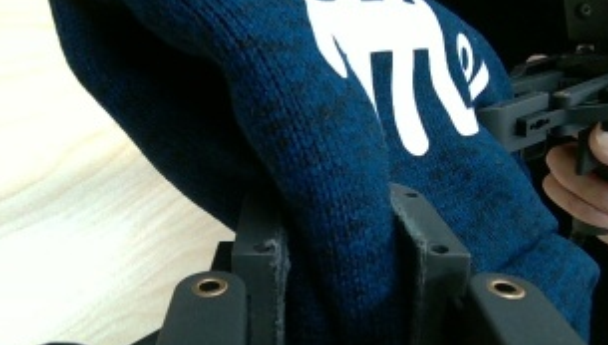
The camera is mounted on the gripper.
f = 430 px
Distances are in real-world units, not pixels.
Euclidean distance the spot at pixel x=58, y=200 to the spot at pixel x=435, y=64: 228 mm
range to the spot at pixel x=607, y=54: 244 mm
viewer distance to the spot at pixel x=34, y=290: 219 mm
the spot at pixel x=58, y=200 z distance from camera: 260 mm
